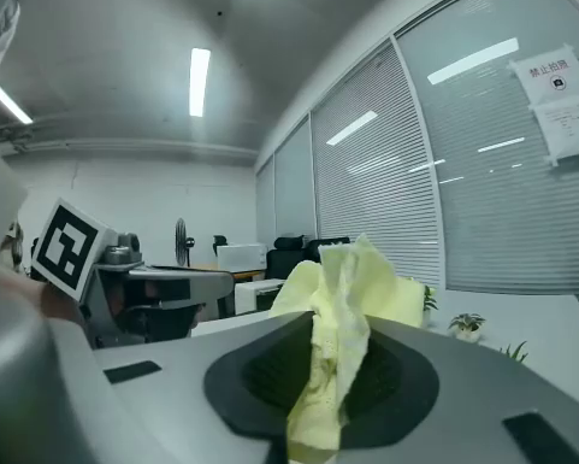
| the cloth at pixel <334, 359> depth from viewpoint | 9.1 cm |
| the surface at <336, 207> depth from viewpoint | 143.1 cm |
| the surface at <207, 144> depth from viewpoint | 315.6 cm |
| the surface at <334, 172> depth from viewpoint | 143.4 cm |
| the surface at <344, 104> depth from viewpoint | 126.3 cm |
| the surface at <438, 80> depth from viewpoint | 55.9 cm |
